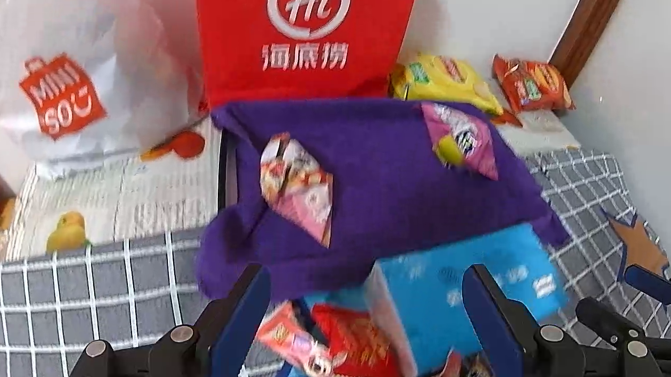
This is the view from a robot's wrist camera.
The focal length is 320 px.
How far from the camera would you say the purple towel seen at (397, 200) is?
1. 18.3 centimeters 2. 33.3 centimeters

2.

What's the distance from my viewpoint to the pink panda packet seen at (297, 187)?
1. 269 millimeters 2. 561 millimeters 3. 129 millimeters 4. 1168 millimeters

1.

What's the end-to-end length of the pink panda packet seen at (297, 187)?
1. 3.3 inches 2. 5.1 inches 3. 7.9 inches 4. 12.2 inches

1.

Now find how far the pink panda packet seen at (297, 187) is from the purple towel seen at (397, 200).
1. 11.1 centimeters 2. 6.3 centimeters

1.

